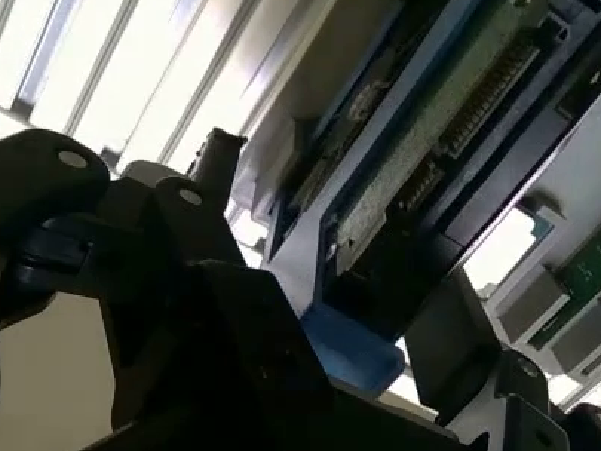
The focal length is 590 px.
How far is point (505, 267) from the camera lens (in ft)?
0.875

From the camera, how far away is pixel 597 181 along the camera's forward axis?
10.10 inches

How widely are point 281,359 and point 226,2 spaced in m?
0.190

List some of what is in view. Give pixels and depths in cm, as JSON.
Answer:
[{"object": "disk", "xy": [429, 144], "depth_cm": 10.2}]

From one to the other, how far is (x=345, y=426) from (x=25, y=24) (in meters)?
0.232

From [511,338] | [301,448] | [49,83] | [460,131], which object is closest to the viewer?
[301,448]

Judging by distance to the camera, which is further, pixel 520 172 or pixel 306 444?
pixel 520 172

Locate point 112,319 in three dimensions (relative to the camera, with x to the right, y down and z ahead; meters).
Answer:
(-0.034, 0.017, 0.105)

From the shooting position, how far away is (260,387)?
0.241 ft

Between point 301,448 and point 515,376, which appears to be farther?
point 515,376

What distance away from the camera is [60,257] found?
9.7 centimetres

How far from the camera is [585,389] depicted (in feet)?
1.056

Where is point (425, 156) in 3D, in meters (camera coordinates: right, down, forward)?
(0.021, -0.012, 0.101)

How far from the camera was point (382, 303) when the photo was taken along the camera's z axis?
0.358 feet

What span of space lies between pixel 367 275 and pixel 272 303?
0.90 inches

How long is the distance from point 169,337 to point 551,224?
0.213 meters

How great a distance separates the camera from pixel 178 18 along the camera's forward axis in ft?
0.785

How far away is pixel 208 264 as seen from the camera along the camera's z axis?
3.63 inches
